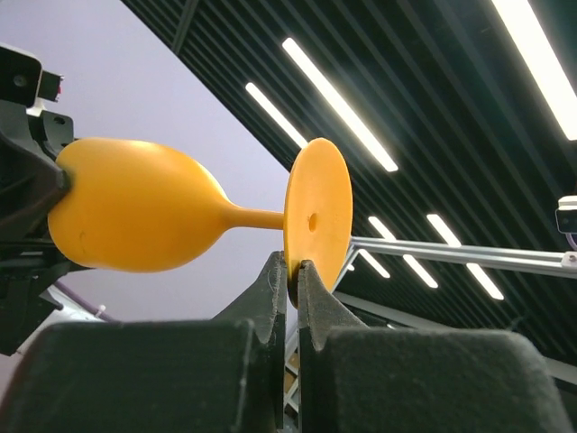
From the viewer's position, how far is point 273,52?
2.394 meters

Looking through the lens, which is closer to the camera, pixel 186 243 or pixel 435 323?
pixel 186 243

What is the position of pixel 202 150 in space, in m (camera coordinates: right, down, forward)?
(-0.226, -0.172, 0.870)

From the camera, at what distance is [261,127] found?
3.324 meters

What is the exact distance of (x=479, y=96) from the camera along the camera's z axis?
69.59 inches

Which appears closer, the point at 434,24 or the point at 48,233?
the point at 48,233

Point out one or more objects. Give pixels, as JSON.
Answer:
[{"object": "wine glass", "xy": [135, 216]}]

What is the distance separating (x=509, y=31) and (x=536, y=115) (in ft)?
1.678

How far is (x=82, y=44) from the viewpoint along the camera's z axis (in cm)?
74.7

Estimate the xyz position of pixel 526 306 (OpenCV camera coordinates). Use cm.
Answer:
(211.9, 78.6, 316.6)

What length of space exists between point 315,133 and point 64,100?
2291 millimetres

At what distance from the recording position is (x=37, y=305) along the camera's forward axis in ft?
1.056

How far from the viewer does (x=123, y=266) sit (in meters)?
0.182

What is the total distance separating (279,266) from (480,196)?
2481 mm

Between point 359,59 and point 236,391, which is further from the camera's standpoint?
point 359,59

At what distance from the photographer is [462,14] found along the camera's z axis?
60.80 inches

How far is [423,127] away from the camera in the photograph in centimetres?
216.9

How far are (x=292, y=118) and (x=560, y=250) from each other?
2.122 m
